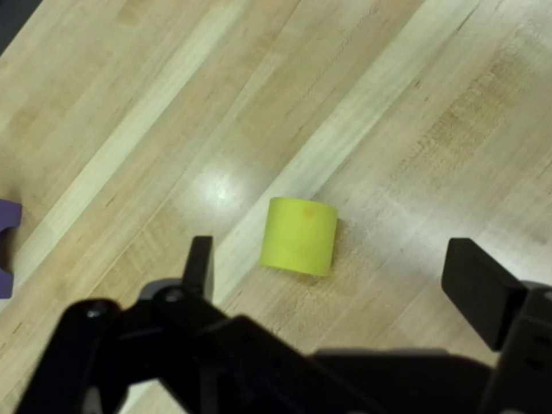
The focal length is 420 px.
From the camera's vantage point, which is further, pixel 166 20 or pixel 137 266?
pixel 166 20

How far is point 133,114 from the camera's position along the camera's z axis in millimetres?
320

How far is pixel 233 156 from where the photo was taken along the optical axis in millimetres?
278

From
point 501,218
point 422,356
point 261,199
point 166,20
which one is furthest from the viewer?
point 166,20

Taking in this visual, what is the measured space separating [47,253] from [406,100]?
277 mm

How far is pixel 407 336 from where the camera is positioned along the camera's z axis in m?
0.219

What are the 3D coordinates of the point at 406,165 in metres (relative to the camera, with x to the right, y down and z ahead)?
(0.072, -0.023, 0.237)

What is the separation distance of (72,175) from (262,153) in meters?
0.162

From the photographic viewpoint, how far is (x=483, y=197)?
0.220 meters

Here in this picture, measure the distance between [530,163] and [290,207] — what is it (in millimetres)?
120

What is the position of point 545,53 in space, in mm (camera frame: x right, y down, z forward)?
(138, -79, 226)

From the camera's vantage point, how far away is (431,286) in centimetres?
21.9

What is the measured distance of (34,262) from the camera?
318 mm

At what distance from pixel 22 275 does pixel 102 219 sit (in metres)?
0.083

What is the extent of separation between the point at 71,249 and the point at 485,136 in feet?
0.931

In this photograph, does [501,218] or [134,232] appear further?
[134,232]

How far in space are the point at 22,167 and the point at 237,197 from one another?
20.9cm

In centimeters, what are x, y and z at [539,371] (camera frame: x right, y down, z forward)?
(5.0, 3.1, 8.3)

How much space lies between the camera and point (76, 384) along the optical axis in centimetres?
8.0

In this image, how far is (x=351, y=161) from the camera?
0.816ft

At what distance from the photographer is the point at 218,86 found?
0.296m

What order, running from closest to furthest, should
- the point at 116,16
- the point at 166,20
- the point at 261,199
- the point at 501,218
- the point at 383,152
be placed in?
1. the point at 501,218
2. the point at 383,152
3. the point at 261,199
4. the point at 166,20
5. the point at 116,16
